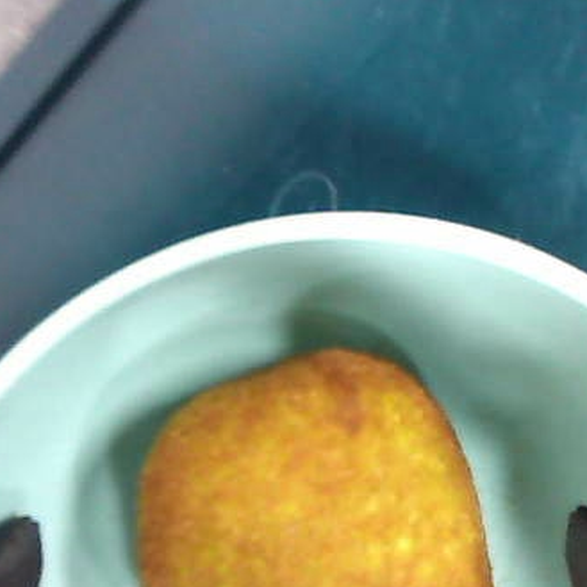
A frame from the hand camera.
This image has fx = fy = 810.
**Question:** Do you know how far the fingertips are from the orange-brown fruit seen at (x=320, y=561)?
**Answer:** 0.8 centimetres.

